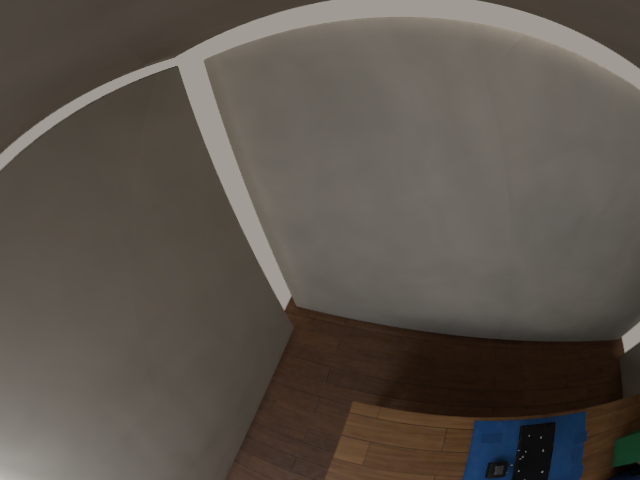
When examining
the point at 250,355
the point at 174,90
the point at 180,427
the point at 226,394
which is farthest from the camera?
the point at 250,355

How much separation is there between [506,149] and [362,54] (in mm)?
689

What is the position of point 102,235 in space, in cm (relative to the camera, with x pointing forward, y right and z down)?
(57.5, -72.4, -1.5)

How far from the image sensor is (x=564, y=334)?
131.9 cm

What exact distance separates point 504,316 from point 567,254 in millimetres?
758

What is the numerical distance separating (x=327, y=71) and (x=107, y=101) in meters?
0.82

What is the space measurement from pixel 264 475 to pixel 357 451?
108.7 cm

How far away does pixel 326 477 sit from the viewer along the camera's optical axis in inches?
29.76

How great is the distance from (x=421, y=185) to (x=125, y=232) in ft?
4.04

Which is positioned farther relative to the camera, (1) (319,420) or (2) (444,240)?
(1) (319,420)

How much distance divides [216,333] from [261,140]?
3.480 ft

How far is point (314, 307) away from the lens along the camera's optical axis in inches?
88.54

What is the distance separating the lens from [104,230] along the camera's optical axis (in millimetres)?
581

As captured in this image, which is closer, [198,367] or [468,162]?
[468,162]

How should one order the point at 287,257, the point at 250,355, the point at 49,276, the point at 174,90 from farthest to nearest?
the point at 287,257
the point at 250,355
the point at 174,90
the point at 49,276

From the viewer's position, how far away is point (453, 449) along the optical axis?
0.73 m

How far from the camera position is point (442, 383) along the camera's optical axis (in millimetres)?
1566

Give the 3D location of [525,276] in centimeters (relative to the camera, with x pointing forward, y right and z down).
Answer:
(112.2, 129.2, 22.9)

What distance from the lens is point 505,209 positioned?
36.20 inches

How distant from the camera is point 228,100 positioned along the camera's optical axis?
1011 millimetres

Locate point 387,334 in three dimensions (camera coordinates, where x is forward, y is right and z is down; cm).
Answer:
(200.0, 60.6, 84.8)

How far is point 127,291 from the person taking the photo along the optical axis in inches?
26.85
